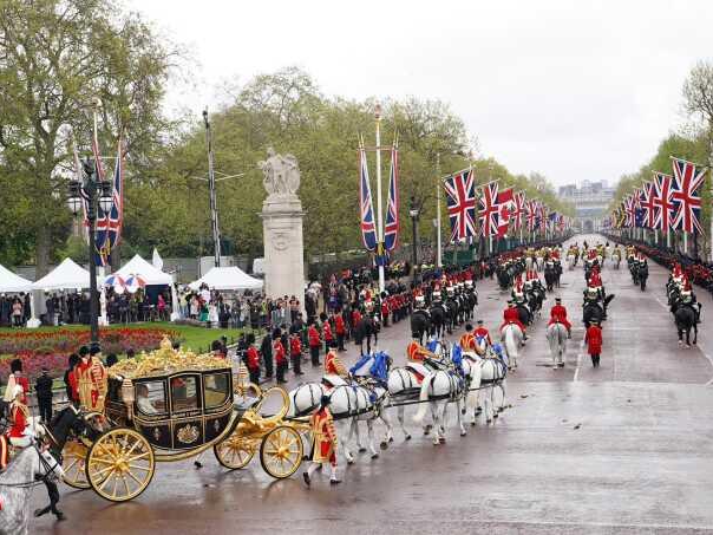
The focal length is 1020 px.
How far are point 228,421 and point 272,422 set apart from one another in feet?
2.23

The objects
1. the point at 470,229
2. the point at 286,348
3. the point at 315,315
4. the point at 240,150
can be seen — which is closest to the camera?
the point at 286,348

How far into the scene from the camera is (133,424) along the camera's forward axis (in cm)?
1419

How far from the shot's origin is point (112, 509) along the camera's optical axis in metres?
13.6

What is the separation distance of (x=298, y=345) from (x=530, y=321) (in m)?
12.8

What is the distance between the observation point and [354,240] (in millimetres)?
65562

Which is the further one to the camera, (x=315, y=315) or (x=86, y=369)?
(x=315, y=315)

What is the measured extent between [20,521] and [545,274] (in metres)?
44.2

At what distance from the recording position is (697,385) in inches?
917

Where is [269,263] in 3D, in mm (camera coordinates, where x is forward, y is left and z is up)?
(39344, 3359, 137)

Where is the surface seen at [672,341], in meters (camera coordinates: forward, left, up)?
(31.72, -9.86, -2.32)

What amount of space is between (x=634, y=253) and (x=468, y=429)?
1892 inches

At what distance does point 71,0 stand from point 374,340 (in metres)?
21.3

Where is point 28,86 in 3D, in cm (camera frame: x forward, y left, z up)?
(4309, 1389, 766)

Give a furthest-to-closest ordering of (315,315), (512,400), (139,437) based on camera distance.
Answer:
(315,315) > (512,400) > (139,437)

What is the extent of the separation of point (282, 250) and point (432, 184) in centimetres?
3340

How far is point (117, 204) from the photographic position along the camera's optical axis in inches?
1282

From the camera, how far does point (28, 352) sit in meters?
28.0

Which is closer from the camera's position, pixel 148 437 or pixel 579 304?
pixel 148 437

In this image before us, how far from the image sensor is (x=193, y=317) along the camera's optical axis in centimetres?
4094

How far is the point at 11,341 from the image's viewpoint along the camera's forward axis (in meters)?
30.4

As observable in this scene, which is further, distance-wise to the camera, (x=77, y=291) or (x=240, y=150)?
(x=240, y=150)

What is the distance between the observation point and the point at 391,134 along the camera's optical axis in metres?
72.8
